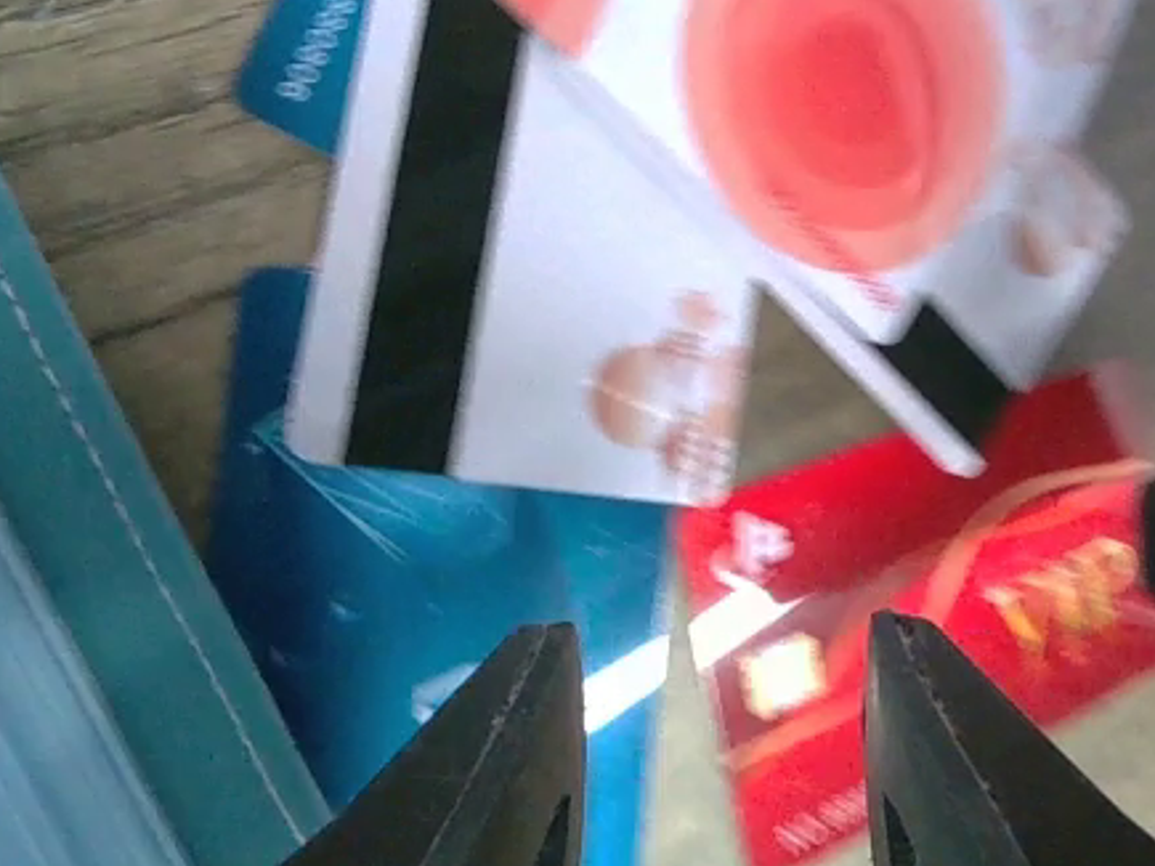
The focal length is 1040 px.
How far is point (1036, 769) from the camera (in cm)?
6.4
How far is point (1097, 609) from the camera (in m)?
0.168
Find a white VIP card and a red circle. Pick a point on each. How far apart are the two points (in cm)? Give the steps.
White VIP card: pixel (524, 322), depth ~ 12.4 cm
Red circle: pixel (843, 54), depth ~ 14.5 cm
Gap in the image plane ~ 5.5 cm
Depth gap = 14.5 - 12.4 = 2.1 cm
Total distance = sqrt(gap in the image plane**2 + depth gap**2) = sqrt(5.5**2 + 2.1**2) = 5.9 cm
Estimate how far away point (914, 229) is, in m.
0.150
